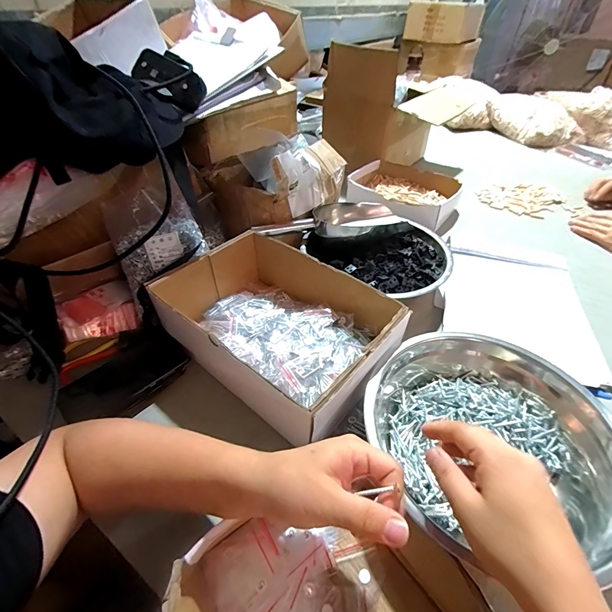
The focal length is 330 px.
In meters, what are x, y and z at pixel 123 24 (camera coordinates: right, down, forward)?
(-0.260, -0.401, 0.469)

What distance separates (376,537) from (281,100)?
0.773 metres

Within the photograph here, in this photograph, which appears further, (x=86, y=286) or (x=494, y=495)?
(x=86, y=286)

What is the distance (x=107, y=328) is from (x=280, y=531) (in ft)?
1.189

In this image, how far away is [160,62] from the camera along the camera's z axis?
0.440 metres

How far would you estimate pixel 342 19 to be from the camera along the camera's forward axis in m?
1.113

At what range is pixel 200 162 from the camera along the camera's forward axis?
0.598 meters

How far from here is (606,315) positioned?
0.539 m

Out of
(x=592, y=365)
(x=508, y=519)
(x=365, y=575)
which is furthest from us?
(x=592, y=365)

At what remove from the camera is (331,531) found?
1.050 ft

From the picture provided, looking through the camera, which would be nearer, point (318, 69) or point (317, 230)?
point (317, 230)

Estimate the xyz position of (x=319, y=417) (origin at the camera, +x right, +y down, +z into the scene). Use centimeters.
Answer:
(1.3, 10.8, 31.8)

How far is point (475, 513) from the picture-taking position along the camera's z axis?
221mm

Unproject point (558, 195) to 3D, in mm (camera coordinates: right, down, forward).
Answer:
(647, -282, 845)

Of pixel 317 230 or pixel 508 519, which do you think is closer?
pixel 508 519

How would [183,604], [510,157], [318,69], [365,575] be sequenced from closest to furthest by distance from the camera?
[183,604] < [365,575] < [510,157] < [318,69]

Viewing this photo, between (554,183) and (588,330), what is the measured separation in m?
0.601

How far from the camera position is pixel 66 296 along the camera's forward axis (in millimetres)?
456

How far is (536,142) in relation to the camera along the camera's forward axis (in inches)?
43.91

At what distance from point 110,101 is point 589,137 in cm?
143.7

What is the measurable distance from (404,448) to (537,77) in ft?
8.129

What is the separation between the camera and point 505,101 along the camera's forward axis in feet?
3.889

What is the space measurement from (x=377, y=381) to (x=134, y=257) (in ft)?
1.172
